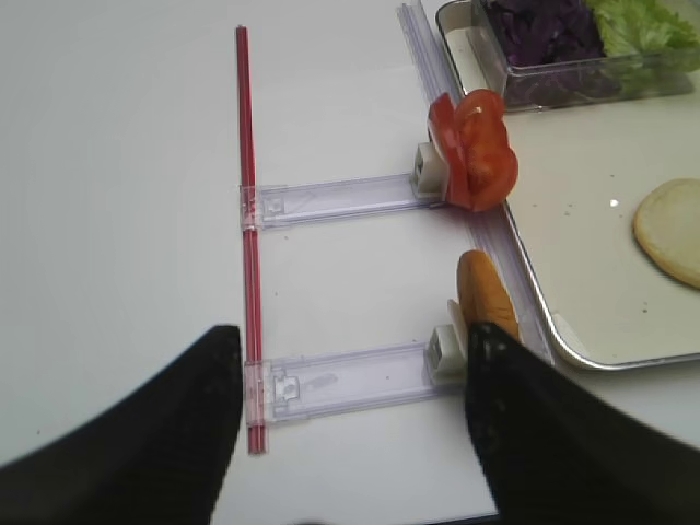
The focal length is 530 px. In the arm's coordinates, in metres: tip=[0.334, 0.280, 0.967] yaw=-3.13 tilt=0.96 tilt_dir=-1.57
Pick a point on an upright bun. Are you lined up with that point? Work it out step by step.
Upright bun: at (487, 301)
Going straight down, the gripper lands at: (349, 501)
Offset right in the picture ≈ 0.067 m
Offset up in the picture ≈ 0.073 m
Picture right, in the arm's axes = (cos(yaw), sin(yaw)) = (cos(-3.13), sin(-3.13)) = (-1.000, -0.012)
Picture up, in the arm's axes = (-sin(yaw), cos(yaw)) = (0.012, -1.000)
Move = offset right × picture right + offset up × picture up = 0.067 × (-1.000, -0.012) + 0.073 × (0.012, -1.000) = (-0.066, -0.074) m
Target = tip + move = (0.334, 0.280) + (-0.066, -0.074) = (0.268, 0.206) m
Length of the move = √((-0.066)² + (-0.074)²) = 0.099 m
Lined up (within 0.02 m)? 0.099 ≥ 0.02, so no
